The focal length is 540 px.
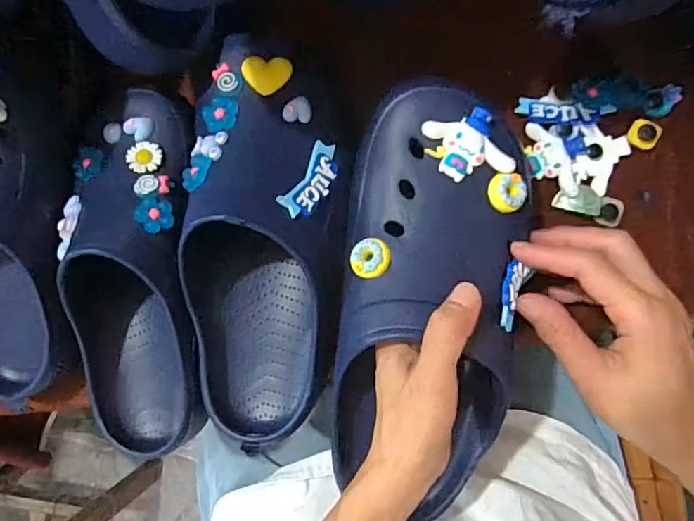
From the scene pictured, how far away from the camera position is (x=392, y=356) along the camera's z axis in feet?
1.007

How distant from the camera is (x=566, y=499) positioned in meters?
0.449

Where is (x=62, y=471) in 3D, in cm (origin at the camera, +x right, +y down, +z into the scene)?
(-58.8, 43.6, 107.9)

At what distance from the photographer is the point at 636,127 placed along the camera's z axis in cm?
37.6

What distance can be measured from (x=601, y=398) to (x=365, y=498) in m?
0.140

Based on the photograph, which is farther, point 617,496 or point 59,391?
point 617,496

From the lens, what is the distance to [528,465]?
45.2cm

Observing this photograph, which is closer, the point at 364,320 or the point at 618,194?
the point at 364,320

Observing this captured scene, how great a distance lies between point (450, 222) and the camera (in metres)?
0.322

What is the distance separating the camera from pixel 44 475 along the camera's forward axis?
3.521 ft

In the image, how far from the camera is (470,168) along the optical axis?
0.324 m

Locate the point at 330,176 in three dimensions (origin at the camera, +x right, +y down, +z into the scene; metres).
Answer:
(-0.011, -0.055, 0.352)

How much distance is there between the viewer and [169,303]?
34.8cm

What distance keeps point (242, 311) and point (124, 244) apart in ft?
0.312

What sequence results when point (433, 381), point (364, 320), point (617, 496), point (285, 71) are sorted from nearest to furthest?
point (433, 381), point (364, 320), point (285, 71), point (617, 496)

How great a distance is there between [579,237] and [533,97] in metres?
0.118

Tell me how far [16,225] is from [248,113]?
17.3cm

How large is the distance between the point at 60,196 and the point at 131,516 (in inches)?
37.89

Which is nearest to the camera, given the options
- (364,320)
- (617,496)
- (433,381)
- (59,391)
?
(433,381)

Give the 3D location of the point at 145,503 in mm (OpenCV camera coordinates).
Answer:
(-422, 506, 1099)

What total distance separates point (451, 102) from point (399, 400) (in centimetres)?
17.6

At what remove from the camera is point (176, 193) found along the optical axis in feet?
1.165

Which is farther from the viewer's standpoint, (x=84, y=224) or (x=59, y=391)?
(x=59, y=391)
